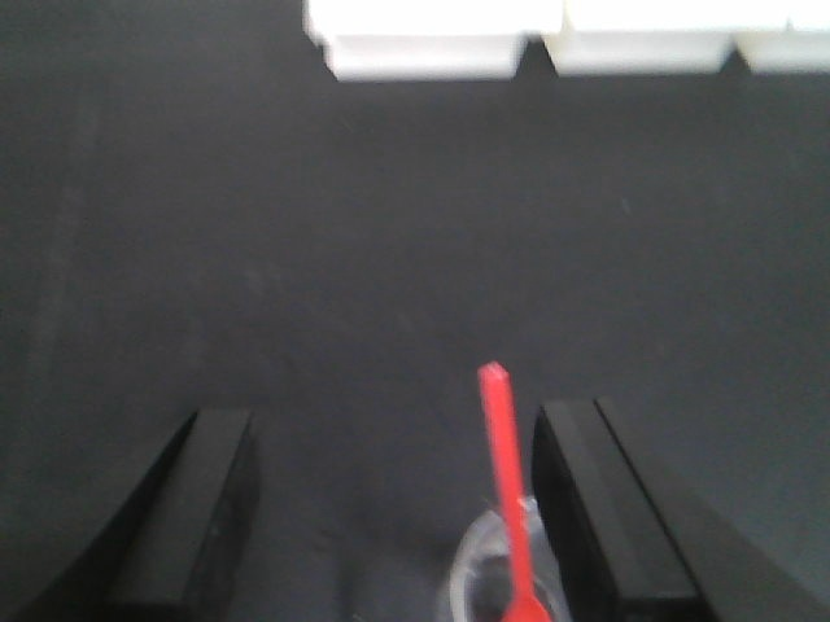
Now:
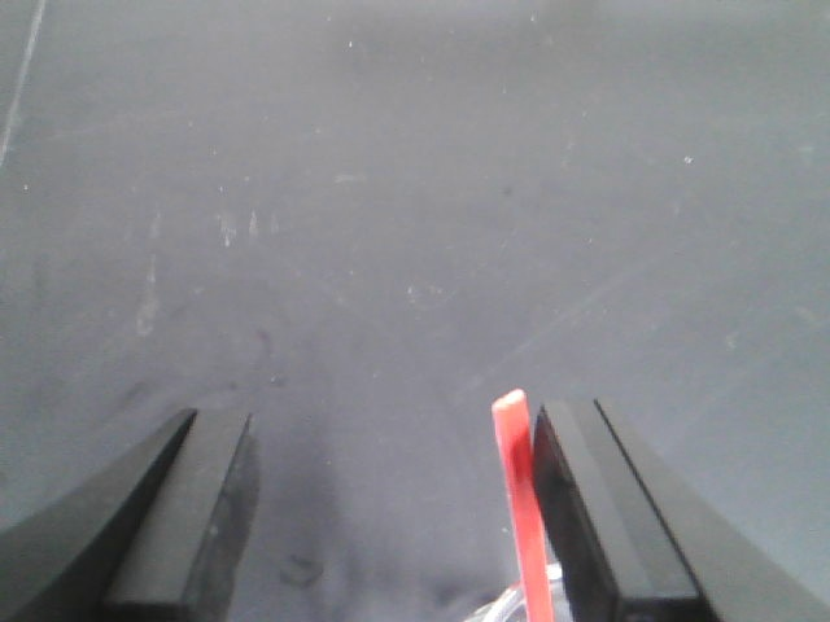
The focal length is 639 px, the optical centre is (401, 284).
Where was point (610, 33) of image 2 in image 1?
[557, 108]
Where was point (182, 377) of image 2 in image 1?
[223, 395]
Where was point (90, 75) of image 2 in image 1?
[135, 165]
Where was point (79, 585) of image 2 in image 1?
on the gripper
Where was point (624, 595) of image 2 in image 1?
on the gripper
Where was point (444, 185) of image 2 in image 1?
[426, 236]
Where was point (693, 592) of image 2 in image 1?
on the gripper
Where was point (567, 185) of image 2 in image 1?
[526, 231]
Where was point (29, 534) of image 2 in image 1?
on the gripper
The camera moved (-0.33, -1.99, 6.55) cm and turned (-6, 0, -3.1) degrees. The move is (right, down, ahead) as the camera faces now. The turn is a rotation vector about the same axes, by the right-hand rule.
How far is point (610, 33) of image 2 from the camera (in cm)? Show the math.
Same point in image 1: (557, 108)
Lens distortion: small
With the camera's turn undone = (557, 108) rotated by (6, 0, 3.1) degrees = (574, 43)
Shift in x = 574 - 610 = -36 px
Pixels from centre = 574 - 401 = 173 px
Depth = (focal length * move right - pixels from centre * move ahead) / shift = (639 * (-0.33) - 173 * 6.55) / (-36) = (-210.87 - 1133.15) / (-36) = -1344.02 / (-36) = 37.3 cm
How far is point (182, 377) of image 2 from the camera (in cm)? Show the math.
Same point in image 1: (223, 395)
Lens distortion: small
With the camera's turn undone = (223, 395) rotated by (6, 0, 3.1) degrees = (221, 317)
Shift in y = 317 - 377 = -60 px
Pixels from centre = 317 - 284 = 33 px
Depth = (focal length * move down - pixels from centre * move ahead) / shift = (639 * (-1.99) - 33 * 6.55) / (-60) = (-1271.61 - 216.15) / (-60) = -1487.76 / (-60) = 24.8 cm
